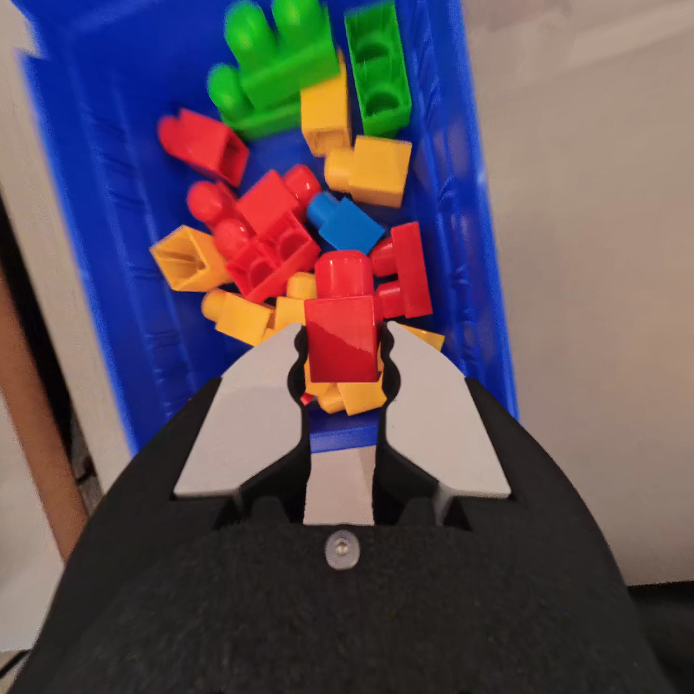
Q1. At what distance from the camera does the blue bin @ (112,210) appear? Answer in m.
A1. The camera is 0.181 metres from the blue bin @ (112,210).

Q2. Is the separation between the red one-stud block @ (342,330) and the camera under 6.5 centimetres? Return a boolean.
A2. false

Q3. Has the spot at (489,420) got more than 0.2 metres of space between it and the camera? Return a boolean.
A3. false

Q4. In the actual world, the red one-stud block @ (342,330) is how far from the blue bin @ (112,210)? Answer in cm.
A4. They're about 17.2 centimetres apart.

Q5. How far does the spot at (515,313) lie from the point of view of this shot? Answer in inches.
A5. 9.0 inches, roughly.

